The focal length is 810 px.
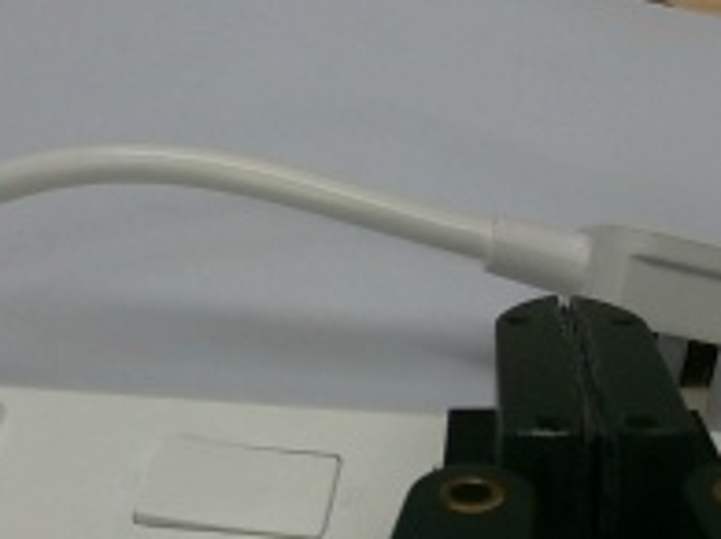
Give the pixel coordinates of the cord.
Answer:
(116, 179)

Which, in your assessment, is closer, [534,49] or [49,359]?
[49,359]

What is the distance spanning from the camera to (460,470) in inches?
2.92

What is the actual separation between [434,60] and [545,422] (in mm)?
170

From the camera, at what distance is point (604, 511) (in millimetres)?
75

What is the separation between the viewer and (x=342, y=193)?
5.58 inches

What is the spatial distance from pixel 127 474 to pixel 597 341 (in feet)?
0.26

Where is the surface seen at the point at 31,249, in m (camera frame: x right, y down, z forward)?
(-0.076, -0.004, 0.206)

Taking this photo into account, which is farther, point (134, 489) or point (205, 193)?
point (205, 193)

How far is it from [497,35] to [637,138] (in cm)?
6.0

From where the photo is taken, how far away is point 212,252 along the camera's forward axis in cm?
19.5

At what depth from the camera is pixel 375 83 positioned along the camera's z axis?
0.23 metres

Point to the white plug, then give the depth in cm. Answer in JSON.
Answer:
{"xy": [693, 289], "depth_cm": 12.3}

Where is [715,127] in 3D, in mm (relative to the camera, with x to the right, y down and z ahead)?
(91, -37, 195)

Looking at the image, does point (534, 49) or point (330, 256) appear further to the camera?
point (534, 49)

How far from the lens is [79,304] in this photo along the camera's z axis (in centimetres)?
19.2

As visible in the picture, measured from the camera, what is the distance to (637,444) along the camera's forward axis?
7.3 centimetres

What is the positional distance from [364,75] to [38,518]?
0.15m

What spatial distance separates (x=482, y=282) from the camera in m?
0.17
